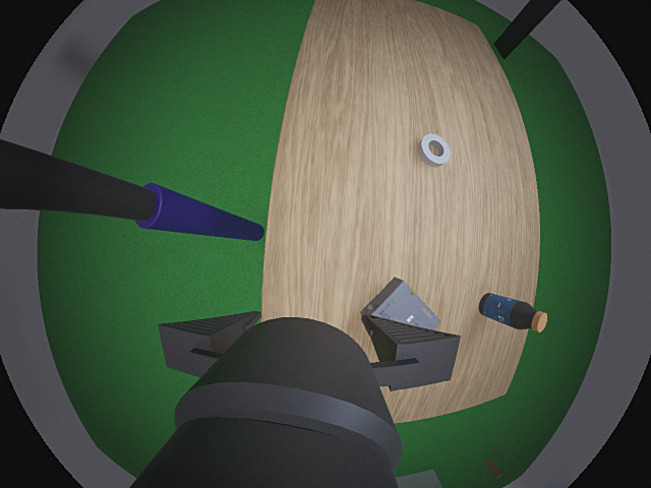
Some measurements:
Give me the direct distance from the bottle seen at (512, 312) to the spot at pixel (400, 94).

44.4 centimeters

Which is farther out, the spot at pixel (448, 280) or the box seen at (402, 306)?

the spot at pixel (448, 280)

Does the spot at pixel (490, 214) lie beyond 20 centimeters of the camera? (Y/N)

Y

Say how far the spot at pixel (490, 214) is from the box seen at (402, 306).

26.6 centimeters

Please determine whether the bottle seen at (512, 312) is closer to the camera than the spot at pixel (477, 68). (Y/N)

Y

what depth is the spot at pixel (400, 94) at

33.3 centimeters

